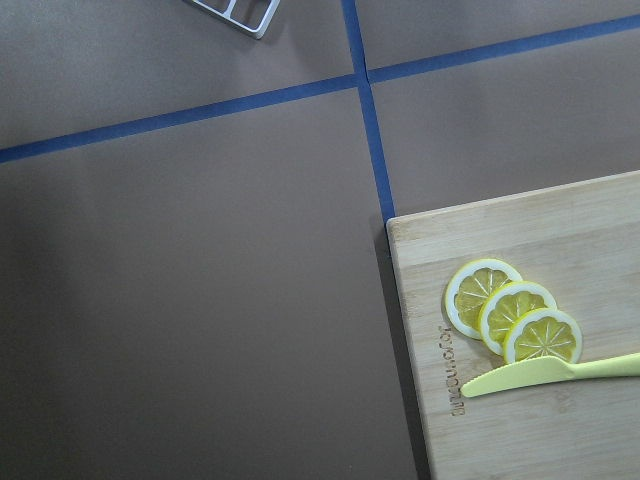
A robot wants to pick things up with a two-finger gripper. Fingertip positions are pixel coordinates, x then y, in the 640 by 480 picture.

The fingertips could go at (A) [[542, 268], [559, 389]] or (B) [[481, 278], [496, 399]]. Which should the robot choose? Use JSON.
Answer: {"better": "A", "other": "slips"}

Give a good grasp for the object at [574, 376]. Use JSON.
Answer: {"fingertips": [[525, 269], [548, 389]]}

